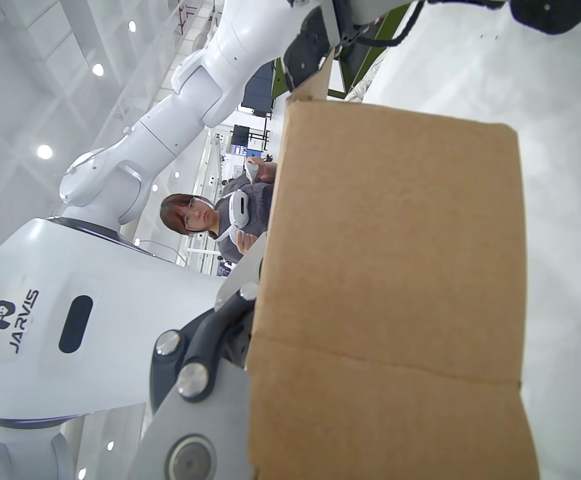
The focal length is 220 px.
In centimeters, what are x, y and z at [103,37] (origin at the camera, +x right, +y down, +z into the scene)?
(-315.7, -324.9, 341.0)

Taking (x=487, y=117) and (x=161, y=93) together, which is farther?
(x=161, y=93)

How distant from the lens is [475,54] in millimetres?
220

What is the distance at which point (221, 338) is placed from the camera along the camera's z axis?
6.6 cm

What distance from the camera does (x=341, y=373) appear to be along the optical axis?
0.152 feet

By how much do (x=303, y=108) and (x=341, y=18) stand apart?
0.084 metres

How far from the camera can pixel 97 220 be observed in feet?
1.189

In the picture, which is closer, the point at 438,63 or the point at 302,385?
the point at 302,385

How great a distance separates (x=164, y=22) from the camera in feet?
15.129

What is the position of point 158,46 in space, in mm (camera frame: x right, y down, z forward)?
(-2845, -4020, 4604)

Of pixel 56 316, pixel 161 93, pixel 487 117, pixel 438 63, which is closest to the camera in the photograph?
pixel 487 117

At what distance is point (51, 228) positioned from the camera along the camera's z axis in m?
0.293

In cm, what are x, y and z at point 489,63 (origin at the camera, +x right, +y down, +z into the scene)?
(21.8, -17.1, 20.4)

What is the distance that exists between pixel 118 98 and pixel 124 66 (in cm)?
69.4

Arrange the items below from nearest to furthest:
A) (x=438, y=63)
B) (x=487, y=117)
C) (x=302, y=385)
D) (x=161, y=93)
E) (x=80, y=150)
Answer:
(x=302, y=385) → (x=487, y=117) → (x=438, y=63) → (x=80, y=150) → (x=161, y=93)

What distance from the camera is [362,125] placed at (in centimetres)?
6.7

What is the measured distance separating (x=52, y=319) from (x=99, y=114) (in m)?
5.157

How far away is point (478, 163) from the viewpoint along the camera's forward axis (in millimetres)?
63

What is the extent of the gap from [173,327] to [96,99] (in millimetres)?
5215

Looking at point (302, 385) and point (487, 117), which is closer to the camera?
point (302, 385)

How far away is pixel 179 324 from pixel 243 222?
559 millimetres

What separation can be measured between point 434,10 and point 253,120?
18.178 ft

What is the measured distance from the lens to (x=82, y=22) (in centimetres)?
300.3
